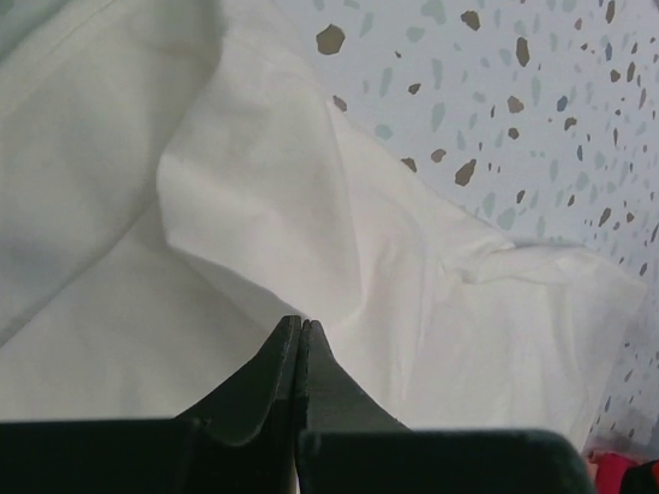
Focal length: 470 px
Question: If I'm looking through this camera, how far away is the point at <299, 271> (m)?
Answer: 0.245 m

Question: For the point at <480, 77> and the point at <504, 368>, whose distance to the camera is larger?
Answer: the point at <504, 368>

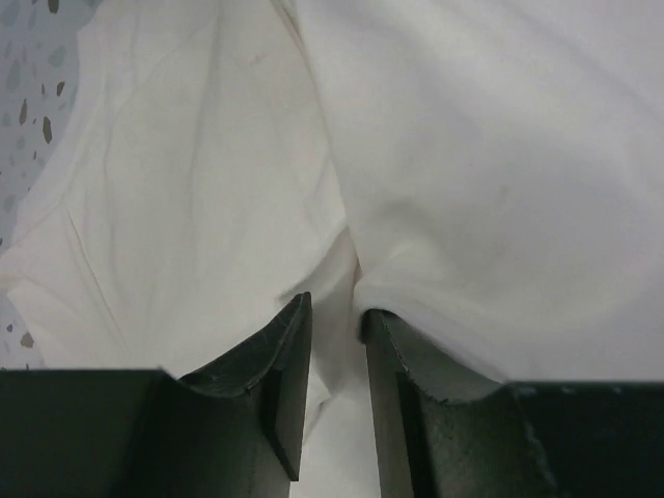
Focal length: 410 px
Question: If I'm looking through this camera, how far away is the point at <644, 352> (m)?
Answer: 0.111 m

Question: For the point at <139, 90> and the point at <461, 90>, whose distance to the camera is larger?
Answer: the point at <139, 90>

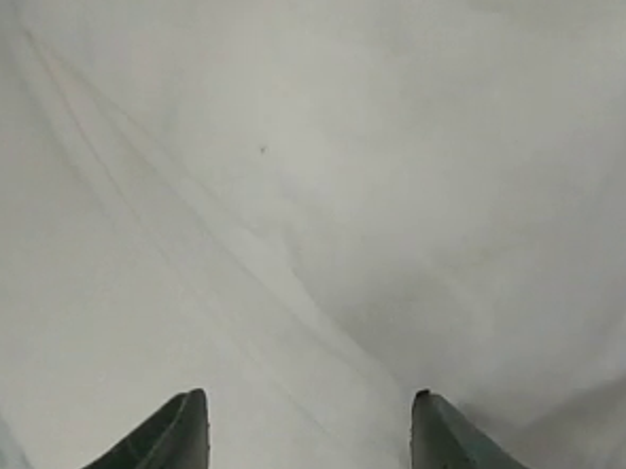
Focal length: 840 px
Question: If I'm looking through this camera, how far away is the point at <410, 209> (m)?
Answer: 0.191 m

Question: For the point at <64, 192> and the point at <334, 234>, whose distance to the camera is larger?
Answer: the point at <64, 192>

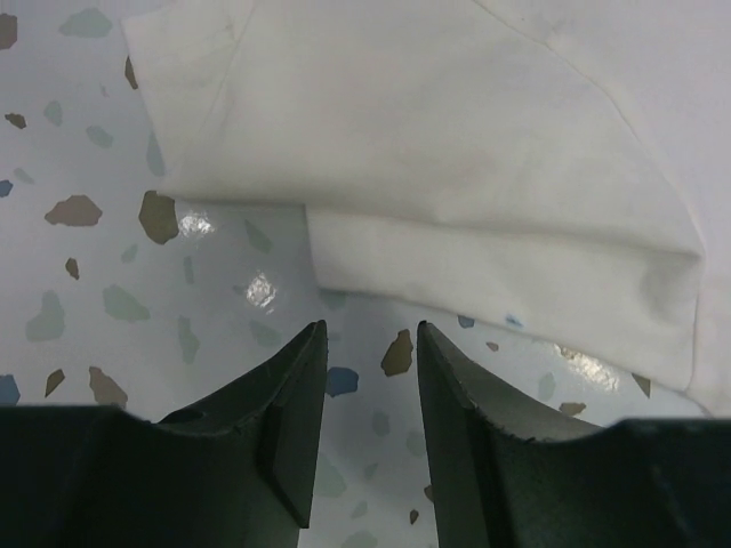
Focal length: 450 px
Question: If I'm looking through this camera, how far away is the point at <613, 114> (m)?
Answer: 0.171 m

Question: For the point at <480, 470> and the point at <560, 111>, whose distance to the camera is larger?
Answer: the point at <560, 111>

